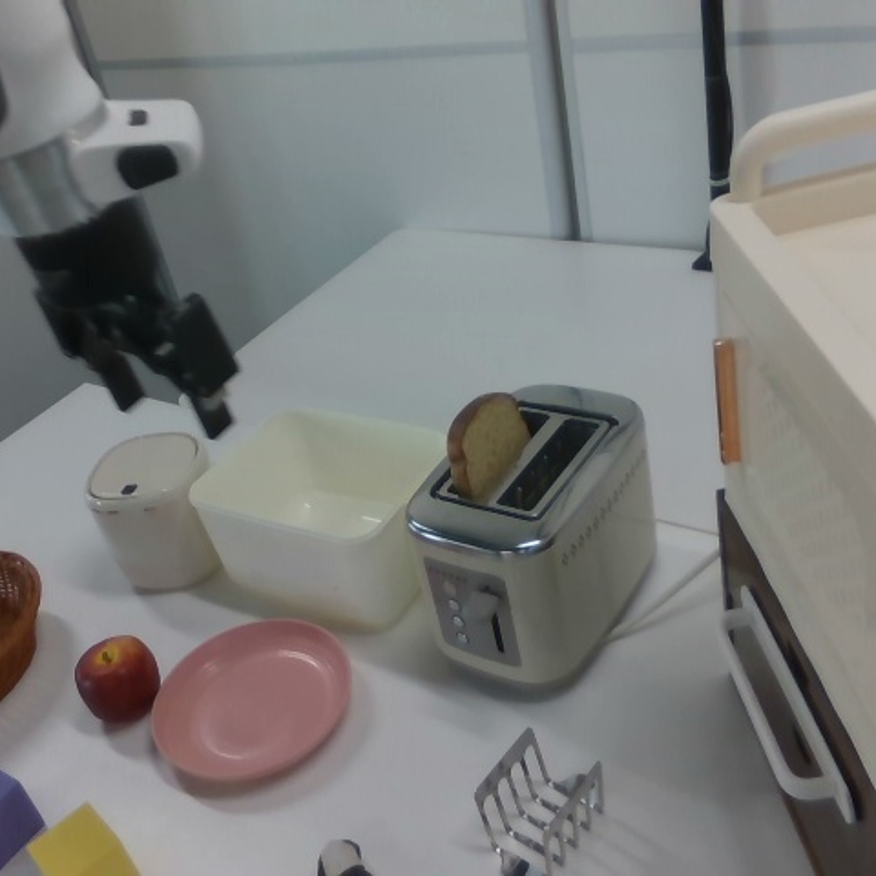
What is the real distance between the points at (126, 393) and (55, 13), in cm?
27.3
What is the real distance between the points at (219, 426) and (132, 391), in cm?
10.0
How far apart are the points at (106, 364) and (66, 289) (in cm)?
11.3
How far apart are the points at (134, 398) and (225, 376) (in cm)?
12.6
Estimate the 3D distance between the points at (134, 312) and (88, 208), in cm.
7.6
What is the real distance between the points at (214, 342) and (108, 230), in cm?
9.0
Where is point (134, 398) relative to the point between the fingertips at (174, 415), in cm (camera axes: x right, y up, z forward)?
-3.3, 1.2, 2.6
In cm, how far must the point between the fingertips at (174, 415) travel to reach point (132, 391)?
4.4
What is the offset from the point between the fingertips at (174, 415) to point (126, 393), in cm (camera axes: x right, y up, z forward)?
-3.6, 1.6, 1.9
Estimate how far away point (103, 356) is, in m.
0.753
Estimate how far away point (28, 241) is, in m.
0.646
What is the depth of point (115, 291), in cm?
65.3
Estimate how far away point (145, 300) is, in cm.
66.5
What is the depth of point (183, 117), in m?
0.628
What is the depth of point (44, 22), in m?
0.570
